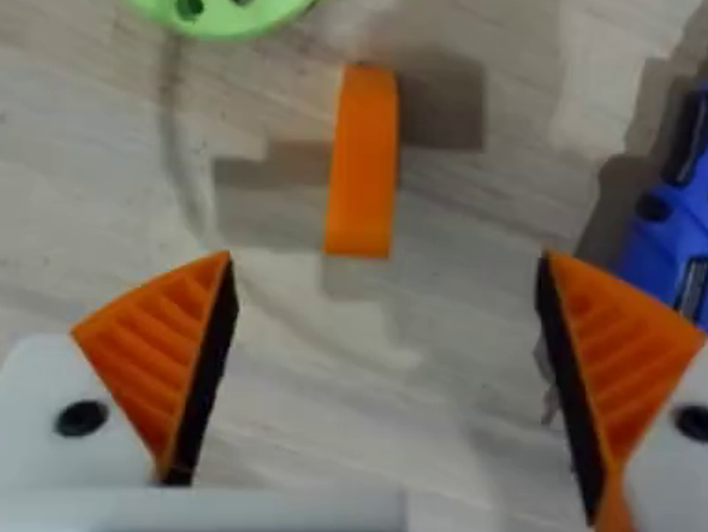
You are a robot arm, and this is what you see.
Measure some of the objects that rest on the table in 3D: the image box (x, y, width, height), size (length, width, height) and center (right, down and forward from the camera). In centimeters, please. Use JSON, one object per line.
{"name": "orange plastic block", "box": [324, 65, 74, 193], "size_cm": [4.2, 1.9, 8.8], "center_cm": [0.4, -4.2, 22.7]}

